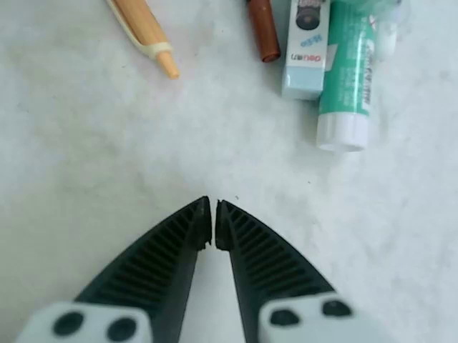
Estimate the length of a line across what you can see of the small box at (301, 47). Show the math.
Physical span ≈ 1.5 cm
Edges: (286, 46), (327, 51)
Span in the image = sqrt((327 - 286)^2 + (51 - 46)^2) = 41 px
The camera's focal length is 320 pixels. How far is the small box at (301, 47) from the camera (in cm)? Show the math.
Depth = focal length * physical span / span in the image = 320 * 1.5 / 41 = 11.7 cm
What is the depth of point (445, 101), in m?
0.135
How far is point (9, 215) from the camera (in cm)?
13.3
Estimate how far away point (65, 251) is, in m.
0.131
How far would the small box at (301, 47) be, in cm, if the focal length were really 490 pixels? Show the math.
Depth = focal length * physical span / span in the image = 490 * 1.5 / 41 = 17.9 cm
